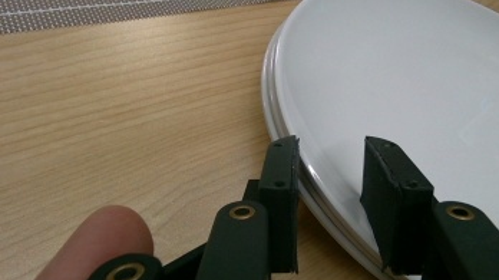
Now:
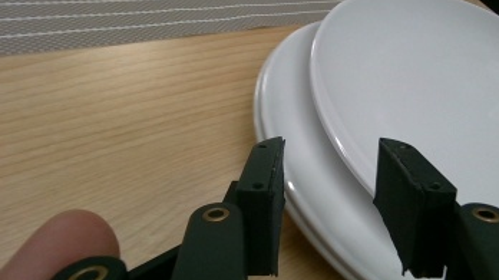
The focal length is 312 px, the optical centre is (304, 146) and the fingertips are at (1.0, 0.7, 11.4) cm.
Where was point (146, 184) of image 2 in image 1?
[149, 164]
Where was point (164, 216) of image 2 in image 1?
[167, 196]
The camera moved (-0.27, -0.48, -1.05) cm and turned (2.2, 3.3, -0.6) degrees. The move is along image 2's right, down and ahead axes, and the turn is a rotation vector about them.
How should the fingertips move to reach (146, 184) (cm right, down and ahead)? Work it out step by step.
Match in image 1: (149, 164)
Lens distortion: small
Corrected for the turn = (149, 164) rotated by (-2.2, -3.3, 0.6) degrees = (125, 175)
Disparity in x = 125 - 146 = -21 px
Pixels from centre = 125 - 304 = -179 px
Depth = (focal length * move right - pixels from centre * move ahead) / disparity = (312 * (-0.27) - (-179) * (-1.05)) / (-21) = (-84.24 - 187.95) / (-21) = -272.19 / (-21) = 13.0 cm
Right of the camera = (x - centre x) * depth / focal length = (146 - 304) * 13.0 / 312 = -6.6 cm
Down from the camera = (y - centre y) * depth / focal length = (184 - 146) * 13.0 / 312 = 1.6 cm
Offset = (right, down, depth) - fingertips = (-6.6, 1.6, 13.0) - (1.0, 0.7, 11.4) = (-7.6, 0.9, 1.6) cm
If I closed now, would that point be between the fingertips? no
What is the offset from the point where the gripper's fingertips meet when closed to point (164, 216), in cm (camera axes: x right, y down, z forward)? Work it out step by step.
Match in image 1: (167, 196)
Lens distortion: small
Corrected for the turn = (167, 196) rotated by (-2.2, -3.3, 0.6) degrees = (143, 208)
Disparity in x = 143 - 164 = -21 px
Pixels from centre = 143 - 304 = -161 px
Depth = (focal length * move right - pixels from centre * move ahead) / disparity = (312 * (-0.27) - (-161) * (-1.05)) / (-21) = (-84.24 - 169.05) / (-21) = -253.29 / (-21) = 12.1 cm
Right of the camera = (x - centre x) * depth / focal length = (164 - 304) * 12.1 / 312 = -5.4 cm
Down from the camera = (y - centre y) * depth / focal length = (216 - 146) * 12.1 / 312 = 2.7 cm
Offset = (right, down, depth) - fingertips = (-5.4, 2.7, 12.1) - (1.0, 0.7, 11.4) = (-6.4, 2.0, 0.7) cm
If I closed now, would that point be between the fingertips? no
